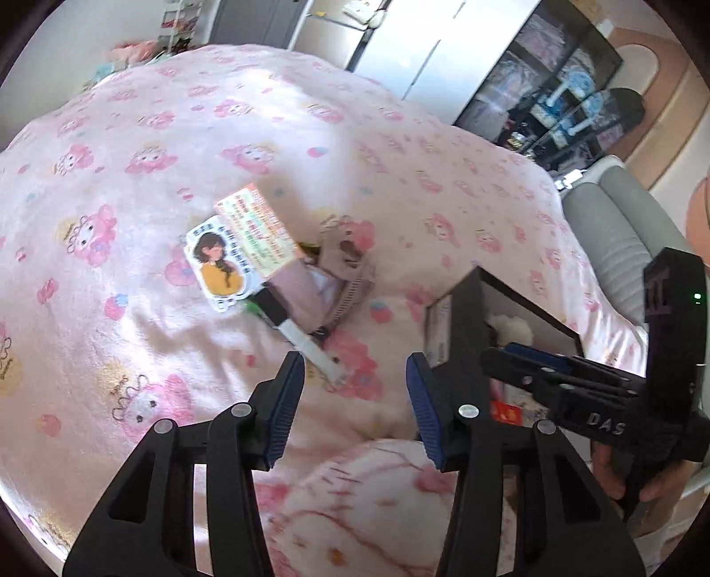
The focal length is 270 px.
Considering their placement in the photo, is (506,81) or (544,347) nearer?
(544,347)

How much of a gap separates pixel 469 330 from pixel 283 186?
302mm

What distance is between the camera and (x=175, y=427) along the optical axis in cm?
6.5

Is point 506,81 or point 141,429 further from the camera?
point 506,81

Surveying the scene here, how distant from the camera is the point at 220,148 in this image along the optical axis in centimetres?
34.7

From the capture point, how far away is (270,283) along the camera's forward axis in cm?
24.9

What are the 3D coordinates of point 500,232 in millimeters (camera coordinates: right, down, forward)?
(358, -138, 582)

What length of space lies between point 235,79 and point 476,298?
689 millimetres

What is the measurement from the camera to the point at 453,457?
0.200ft

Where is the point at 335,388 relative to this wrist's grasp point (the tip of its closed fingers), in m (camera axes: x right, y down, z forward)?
(-0.016, 0.059, 0.118)

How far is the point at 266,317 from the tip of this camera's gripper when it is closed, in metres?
0.136

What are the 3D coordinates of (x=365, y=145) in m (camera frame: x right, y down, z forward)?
(0.025, -0.281, 0.480)

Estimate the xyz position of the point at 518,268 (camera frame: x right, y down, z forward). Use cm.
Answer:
(37.0, -4.7, 52.7)

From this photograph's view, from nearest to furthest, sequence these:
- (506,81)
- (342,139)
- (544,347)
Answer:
(544,347) → (342,139) → (506,81)

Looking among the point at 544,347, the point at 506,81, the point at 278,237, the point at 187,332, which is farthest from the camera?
the point at 506,81

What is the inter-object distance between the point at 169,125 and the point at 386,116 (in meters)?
0.575

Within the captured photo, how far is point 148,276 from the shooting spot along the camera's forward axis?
212 millimetres

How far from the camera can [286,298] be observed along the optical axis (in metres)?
0.253

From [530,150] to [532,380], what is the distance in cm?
207.9

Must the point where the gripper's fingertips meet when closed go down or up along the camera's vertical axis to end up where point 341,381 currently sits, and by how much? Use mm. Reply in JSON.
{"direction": "down", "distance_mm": 55}

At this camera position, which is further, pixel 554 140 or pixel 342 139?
pixel 554 140

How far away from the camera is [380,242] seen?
1.229 feet

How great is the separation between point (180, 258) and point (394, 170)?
0.429 metres

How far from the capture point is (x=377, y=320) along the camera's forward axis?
1.012 feet

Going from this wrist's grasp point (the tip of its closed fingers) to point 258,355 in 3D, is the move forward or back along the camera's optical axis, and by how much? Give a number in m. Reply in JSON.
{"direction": "forward", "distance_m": 0.098}

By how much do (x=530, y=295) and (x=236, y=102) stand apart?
0.738 m

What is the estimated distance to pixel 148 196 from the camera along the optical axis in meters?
0.252
